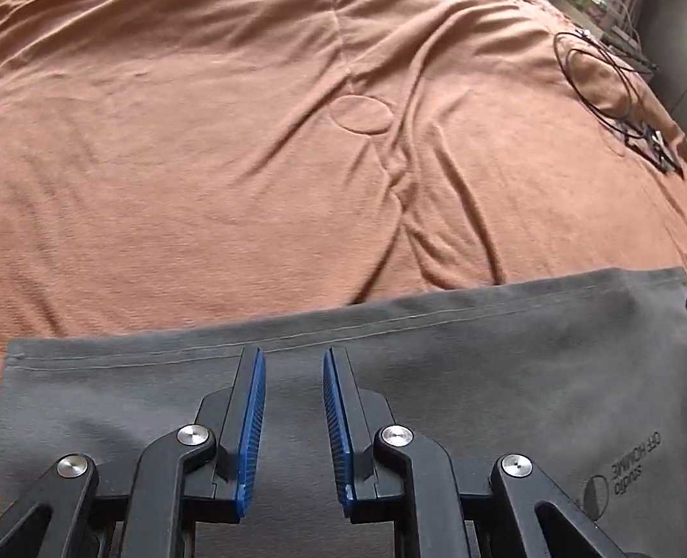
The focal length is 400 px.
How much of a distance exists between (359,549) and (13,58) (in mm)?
455

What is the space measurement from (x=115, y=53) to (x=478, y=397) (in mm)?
380

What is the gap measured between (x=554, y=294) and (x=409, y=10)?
14.43 inches

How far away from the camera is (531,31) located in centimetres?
46.9

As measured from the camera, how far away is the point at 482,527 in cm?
7.0

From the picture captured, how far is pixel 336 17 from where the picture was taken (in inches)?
14.03

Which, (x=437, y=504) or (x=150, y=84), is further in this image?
(x=150, y=84)

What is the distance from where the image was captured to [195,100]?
0.861 ft

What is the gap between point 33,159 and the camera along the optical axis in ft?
0.651

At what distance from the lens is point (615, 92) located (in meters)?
0.479

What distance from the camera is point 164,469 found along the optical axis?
64mm

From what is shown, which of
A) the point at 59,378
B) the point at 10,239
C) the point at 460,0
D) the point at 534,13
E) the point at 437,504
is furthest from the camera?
the point at 534,13

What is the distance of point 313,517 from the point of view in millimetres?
141

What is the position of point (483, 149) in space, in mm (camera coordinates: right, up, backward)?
(123, 108, -315)

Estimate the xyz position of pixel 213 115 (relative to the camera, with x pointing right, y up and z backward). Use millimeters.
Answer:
(-92, 118, -259)

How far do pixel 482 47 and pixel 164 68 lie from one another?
0.368 meters

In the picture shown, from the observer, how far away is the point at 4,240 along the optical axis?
167 millimetres

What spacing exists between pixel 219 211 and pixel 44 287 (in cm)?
10.9

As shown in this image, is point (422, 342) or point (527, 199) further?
point (527, 199)

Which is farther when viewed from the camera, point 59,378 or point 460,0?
point 460,0

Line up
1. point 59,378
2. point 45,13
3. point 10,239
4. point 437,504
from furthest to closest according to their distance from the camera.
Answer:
point 45,13 > point 10,239 > point 59,378 > point 437,504

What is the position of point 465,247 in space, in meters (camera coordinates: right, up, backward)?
(0.080, 0.019, -0.251)

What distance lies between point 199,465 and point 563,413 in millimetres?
209
